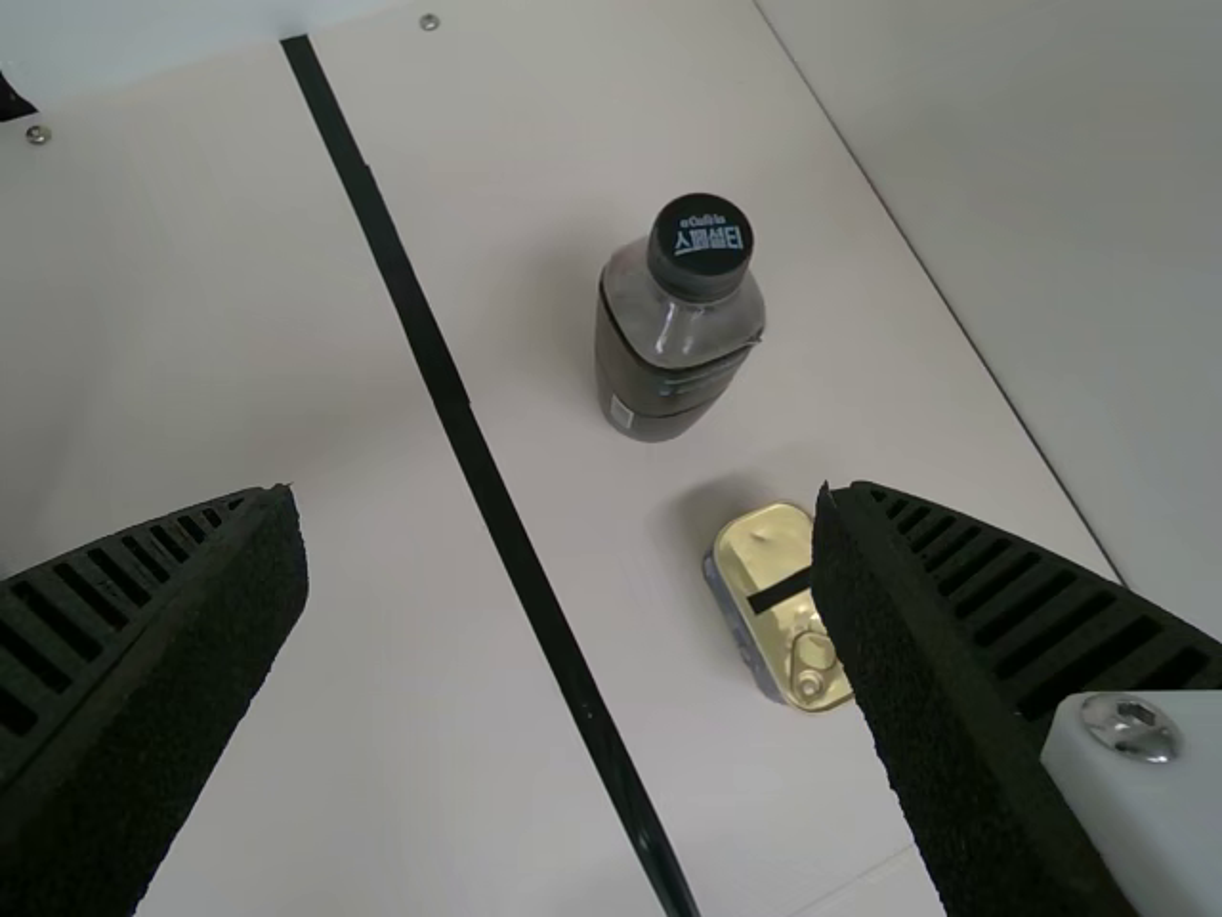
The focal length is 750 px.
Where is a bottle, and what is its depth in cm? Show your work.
Location: (680, 304)
Edges: (598, 317), (764, 317)
Apparent span = 764 - 598 = 166 px
Physical span ~ 7.3 cm
Distance = focal length * physical span / apparent span = 750 * 7.3 / 166 = 33.0 cm
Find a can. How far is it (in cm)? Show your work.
Location: (757, 564)
Edges: (750, 514), (796, 707)
Apparent span = sqrt((796 - 750)**2 + (707 - 514)**2) = 198 px
Physical span ~ 9.4 cm
Distance = focal length * physical span / apparent span = 750 * 9.4 / 198 = 35.6 cm
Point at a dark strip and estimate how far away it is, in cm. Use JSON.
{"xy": [434, 362], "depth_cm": 43.9}
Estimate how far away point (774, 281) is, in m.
0.473
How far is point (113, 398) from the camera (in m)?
0.418
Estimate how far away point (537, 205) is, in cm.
47.5
